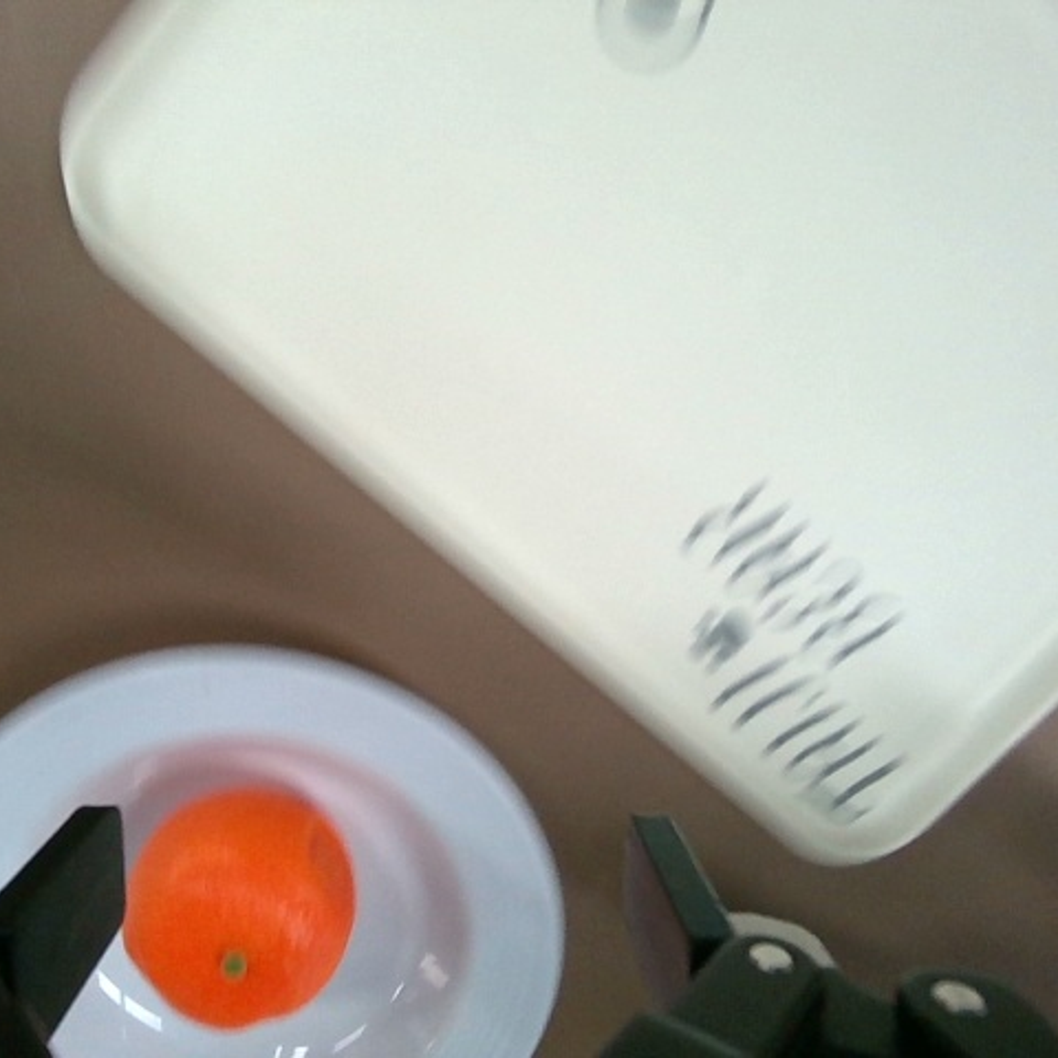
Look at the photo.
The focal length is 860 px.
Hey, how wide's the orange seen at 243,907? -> 6.9 cm
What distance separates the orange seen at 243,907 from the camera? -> 24.1 cm
